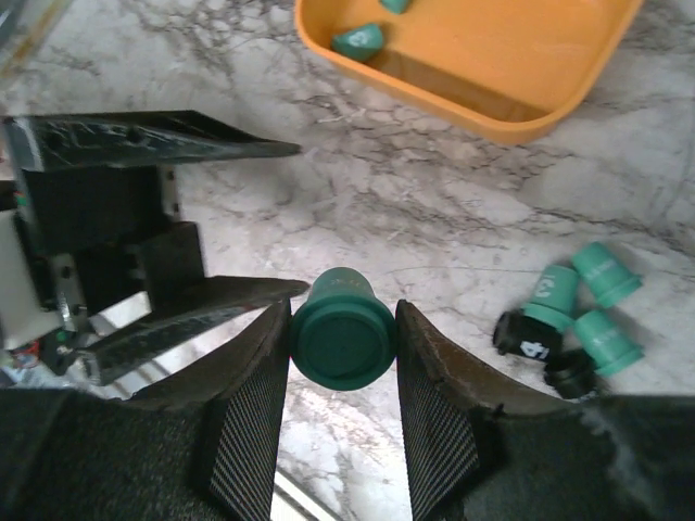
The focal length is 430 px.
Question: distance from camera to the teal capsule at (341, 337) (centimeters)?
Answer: 13.3

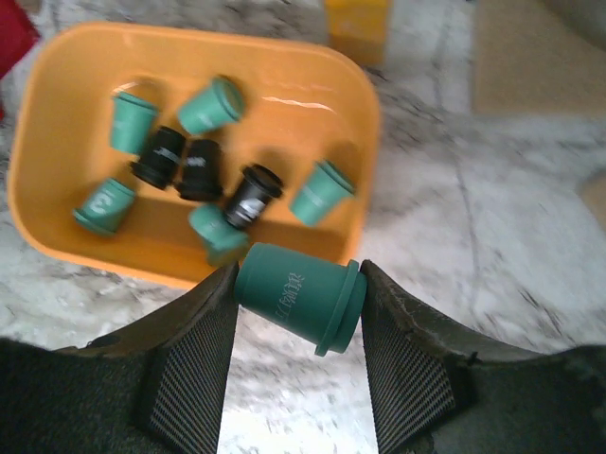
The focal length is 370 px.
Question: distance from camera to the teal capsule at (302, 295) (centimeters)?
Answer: 12.7

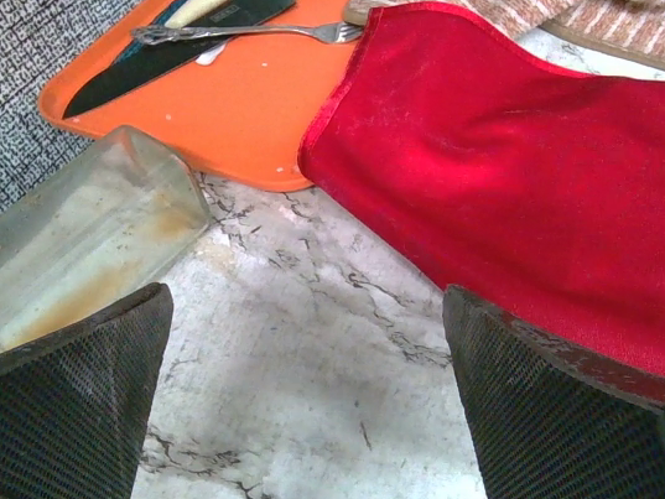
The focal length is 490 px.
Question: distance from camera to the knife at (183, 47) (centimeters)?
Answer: 34.5

